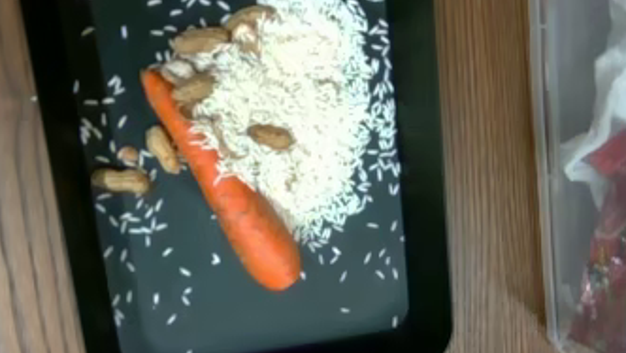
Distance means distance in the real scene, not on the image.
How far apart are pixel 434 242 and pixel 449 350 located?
6.9cm

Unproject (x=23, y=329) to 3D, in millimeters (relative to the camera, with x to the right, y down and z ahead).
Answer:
(-153, 80, 312)

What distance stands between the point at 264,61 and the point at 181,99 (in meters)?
0.046

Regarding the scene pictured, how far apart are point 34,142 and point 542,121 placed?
274mm

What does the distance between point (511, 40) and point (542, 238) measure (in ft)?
0.382

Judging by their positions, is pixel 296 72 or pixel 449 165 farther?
pixel 449 165

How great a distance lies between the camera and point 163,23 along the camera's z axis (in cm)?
30.7

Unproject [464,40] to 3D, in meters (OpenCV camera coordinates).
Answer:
(0.083, -0.074, 0.344)

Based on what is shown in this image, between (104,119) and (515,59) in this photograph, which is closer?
(104,119)

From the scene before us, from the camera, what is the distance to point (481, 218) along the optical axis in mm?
358

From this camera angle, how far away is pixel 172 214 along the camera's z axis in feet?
1.046

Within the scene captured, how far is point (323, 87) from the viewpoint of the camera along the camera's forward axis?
1.056ft

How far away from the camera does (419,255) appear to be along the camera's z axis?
350mm

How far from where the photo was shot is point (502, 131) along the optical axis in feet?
1.164

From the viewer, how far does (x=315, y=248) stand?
337 mm

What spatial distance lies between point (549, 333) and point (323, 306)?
144 millimetres

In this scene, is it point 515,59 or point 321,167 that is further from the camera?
point 515,59

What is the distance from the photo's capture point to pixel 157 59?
1.009ft

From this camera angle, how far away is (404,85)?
33.8 cm

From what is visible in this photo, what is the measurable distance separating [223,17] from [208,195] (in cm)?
8.9

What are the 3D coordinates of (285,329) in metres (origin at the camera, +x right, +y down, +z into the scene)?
(-0.016, 0.086, 0.340)
